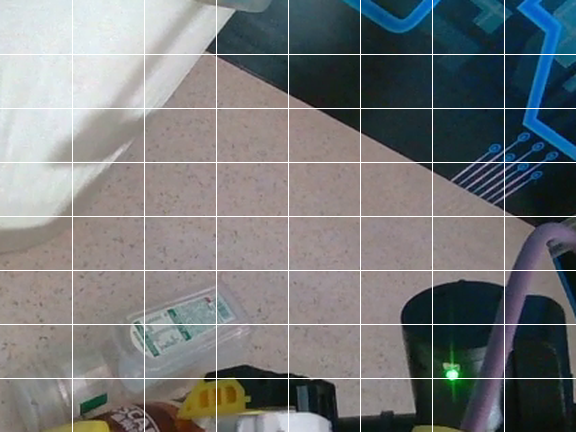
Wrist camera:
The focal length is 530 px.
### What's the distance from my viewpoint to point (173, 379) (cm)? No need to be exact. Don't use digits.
thirty-six centimetres

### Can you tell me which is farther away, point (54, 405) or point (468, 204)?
point (468, 204)

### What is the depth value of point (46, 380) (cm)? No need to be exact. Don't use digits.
thirty-one centimetres

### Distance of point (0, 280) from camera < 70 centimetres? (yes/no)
yes

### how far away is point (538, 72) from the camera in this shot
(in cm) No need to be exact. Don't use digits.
seventy-four centimetres

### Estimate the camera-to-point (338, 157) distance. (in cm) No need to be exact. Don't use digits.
seventy-three centimetres

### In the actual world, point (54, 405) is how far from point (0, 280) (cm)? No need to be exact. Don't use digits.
eleven centimetres

